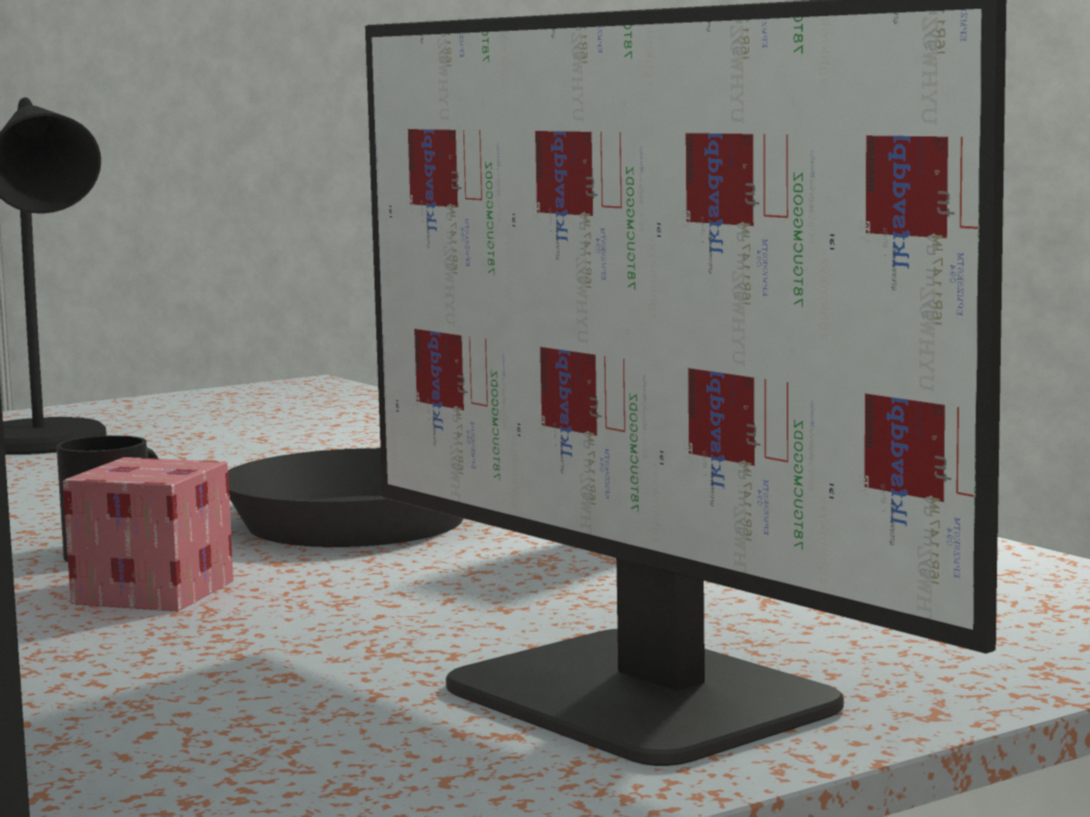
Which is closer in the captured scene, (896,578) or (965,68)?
(965,68)

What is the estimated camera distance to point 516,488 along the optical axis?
1337mm

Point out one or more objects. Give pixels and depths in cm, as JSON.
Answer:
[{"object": "box", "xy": [148, 533], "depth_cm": 149.7}, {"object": "monitor", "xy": [698, 330], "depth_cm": 118.1}]

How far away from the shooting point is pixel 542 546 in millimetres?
1680

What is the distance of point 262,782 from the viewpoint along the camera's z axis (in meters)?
1.14

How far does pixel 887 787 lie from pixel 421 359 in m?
0.46

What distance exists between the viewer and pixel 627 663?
4.217 ft

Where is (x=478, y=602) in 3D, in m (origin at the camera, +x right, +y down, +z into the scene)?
(-0.050, 0.147, 1.509)

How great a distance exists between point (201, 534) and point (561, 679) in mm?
380

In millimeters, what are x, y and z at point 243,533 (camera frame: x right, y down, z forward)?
(-265, 110, 1755)

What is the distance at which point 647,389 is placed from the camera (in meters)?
1.22

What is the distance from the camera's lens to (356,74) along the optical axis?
4.75m

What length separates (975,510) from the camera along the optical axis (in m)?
1.04

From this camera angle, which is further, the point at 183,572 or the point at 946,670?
the point at 183,572

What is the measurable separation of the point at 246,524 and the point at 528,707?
0.58 meters

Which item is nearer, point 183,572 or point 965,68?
point 965,68

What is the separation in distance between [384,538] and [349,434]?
0.54m

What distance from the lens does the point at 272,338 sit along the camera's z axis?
4.95m
